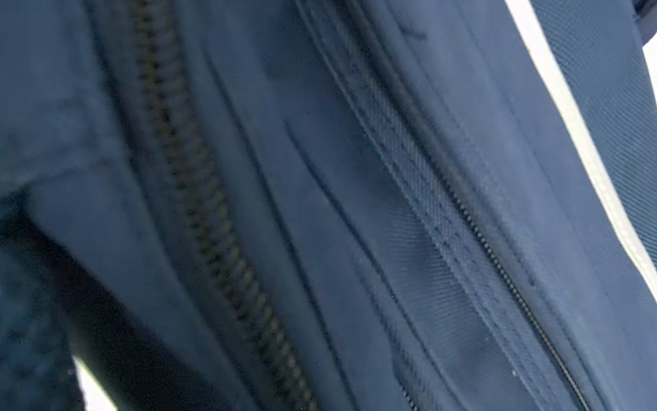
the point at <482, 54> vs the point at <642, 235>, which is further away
The point at <642, 235>.
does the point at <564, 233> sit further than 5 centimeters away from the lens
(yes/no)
Yes.
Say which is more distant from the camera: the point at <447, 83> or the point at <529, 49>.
The point at <529, 49>.
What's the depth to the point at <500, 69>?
Approx. 10.1 centimeters.
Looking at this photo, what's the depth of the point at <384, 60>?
Approx. 8.1 centimeters.
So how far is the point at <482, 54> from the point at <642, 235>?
Approx. 9.4 centimeters.
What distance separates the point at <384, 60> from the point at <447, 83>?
Approx. 1.5 centimeters.
